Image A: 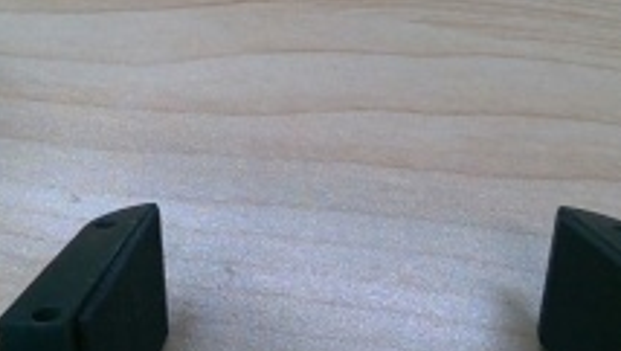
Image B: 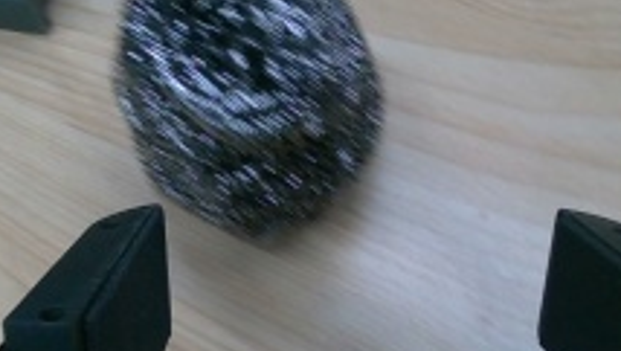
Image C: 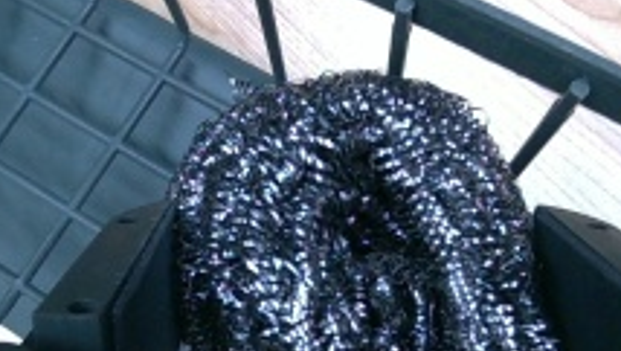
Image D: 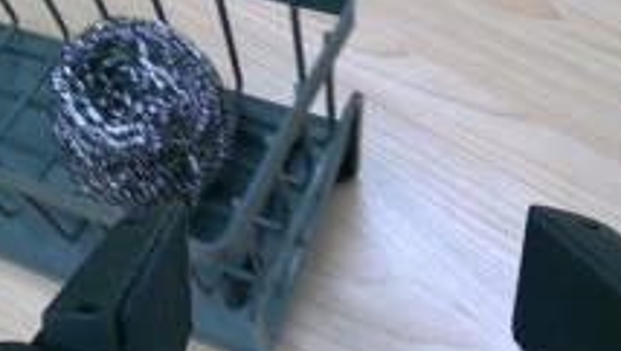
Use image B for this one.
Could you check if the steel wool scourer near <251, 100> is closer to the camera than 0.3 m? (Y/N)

Y.

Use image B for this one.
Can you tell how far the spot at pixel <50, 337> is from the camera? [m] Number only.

0.063

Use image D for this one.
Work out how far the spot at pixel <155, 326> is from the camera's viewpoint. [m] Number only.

0.082

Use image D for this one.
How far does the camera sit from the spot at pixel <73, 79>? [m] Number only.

0.189

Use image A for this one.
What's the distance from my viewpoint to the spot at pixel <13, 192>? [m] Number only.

0.121

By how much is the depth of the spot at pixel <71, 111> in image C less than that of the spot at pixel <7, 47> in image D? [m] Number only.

0.098

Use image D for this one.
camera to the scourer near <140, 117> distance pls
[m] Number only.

0.183

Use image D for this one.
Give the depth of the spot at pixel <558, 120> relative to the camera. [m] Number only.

0.286

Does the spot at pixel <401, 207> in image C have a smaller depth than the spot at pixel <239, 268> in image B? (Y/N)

Y.

